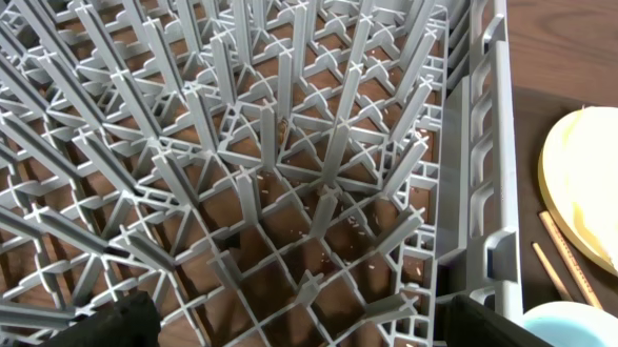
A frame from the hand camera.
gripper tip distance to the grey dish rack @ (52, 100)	35.8cm
